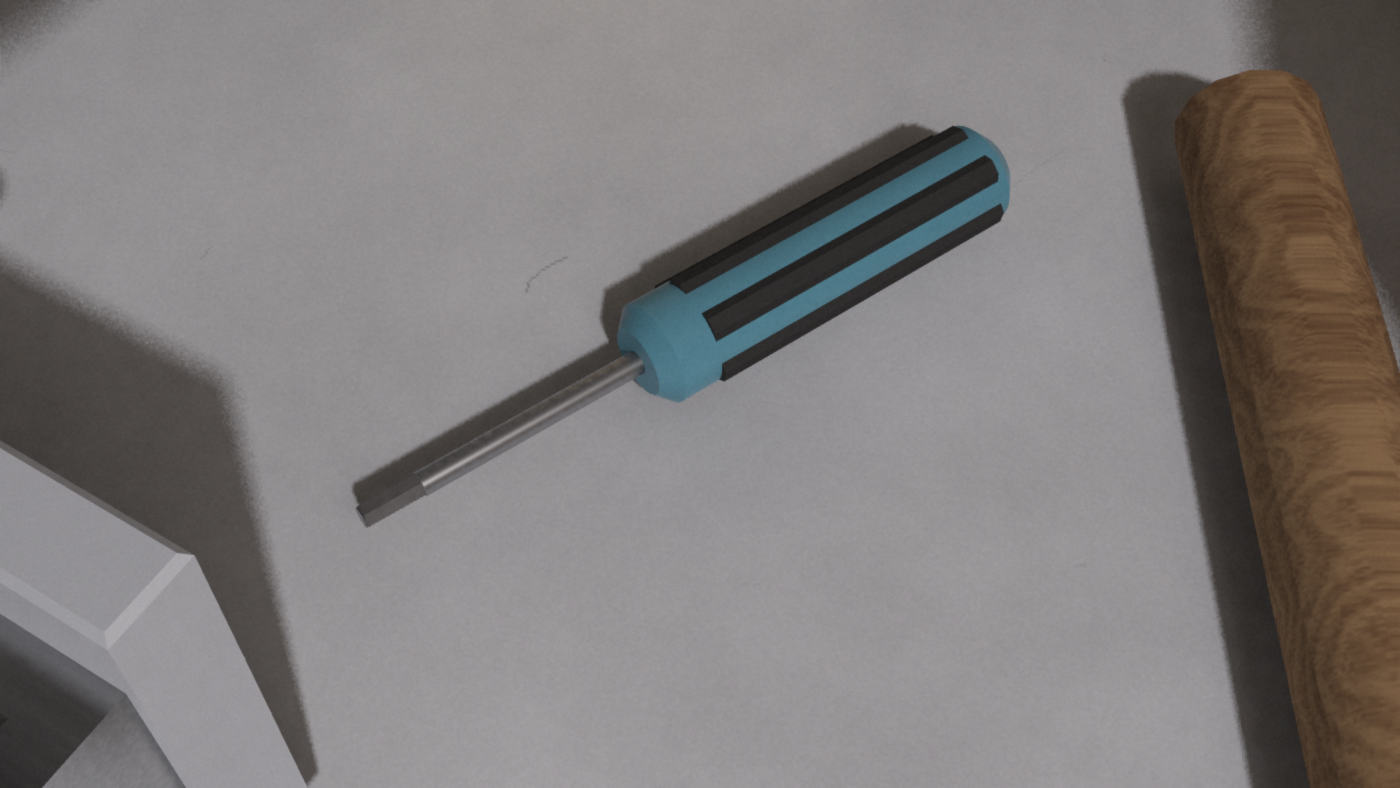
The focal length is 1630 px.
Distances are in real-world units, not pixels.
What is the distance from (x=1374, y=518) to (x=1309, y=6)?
0.140 metres

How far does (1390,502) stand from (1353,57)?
12.4cm

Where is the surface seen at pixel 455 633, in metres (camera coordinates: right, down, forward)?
(-0.036, 0.035, 0.240)

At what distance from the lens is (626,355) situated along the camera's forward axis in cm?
25.6

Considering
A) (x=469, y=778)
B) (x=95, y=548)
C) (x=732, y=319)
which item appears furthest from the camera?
(x=732, y=319)

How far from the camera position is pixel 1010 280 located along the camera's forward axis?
11.05 inches

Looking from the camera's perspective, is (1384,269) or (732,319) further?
(1384,269)

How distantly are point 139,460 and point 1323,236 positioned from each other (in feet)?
0.621

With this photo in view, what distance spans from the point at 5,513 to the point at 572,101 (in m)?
0.167

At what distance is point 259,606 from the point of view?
24.3 centimetres

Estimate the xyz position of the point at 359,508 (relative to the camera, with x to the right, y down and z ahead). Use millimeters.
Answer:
(-50, 17, 240)

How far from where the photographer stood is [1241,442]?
24.7 centimetres

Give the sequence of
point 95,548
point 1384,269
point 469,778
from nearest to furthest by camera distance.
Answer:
point 95,548
point 469,778
point 1384,269

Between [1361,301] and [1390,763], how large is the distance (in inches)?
2.98

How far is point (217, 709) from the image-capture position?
6.91 inches

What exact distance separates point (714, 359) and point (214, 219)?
0.098 metres

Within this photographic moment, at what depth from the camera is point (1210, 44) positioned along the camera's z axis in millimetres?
316

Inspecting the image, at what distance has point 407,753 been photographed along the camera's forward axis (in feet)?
0.751

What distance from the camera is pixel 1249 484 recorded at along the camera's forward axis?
24.3cm

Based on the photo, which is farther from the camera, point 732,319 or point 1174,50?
point 1174,50

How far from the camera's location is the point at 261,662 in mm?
237

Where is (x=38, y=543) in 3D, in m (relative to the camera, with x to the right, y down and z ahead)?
(-0.064, 0.014, 0.158)

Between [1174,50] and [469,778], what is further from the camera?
[1174,50]
